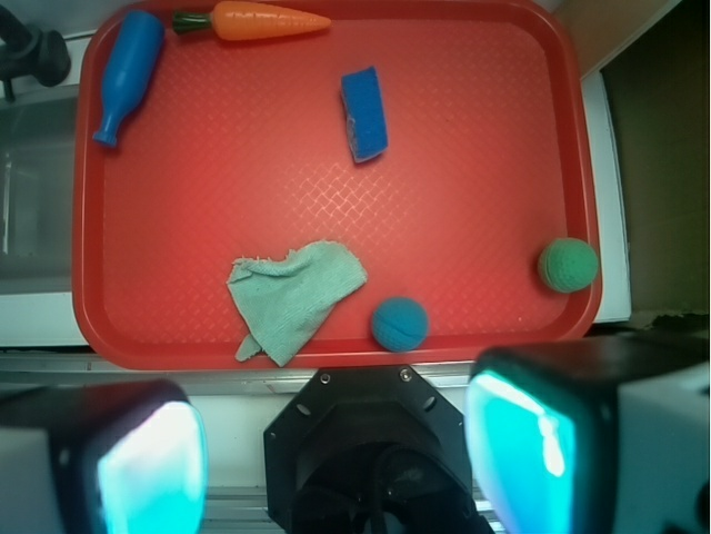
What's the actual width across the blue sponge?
2.9 cm
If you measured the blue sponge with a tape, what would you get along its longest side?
6.8 cm
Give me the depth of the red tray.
28.8 cm
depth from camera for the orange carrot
28.0 cm
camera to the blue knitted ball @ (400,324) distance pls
26.5 cm
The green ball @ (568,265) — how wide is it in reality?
4.4 cm
